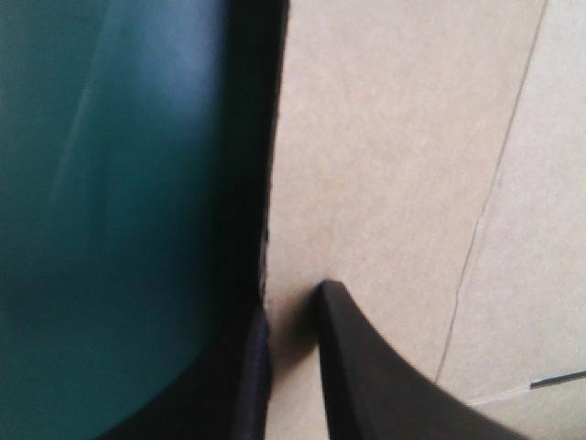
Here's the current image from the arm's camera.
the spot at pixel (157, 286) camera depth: 10.8 cm
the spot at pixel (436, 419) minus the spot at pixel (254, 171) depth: -4.7 cm
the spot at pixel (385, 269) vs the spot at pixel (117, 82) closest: the spot at pixel (117, 82)
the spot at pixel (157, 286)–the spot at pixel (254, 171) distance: 3.6 cm
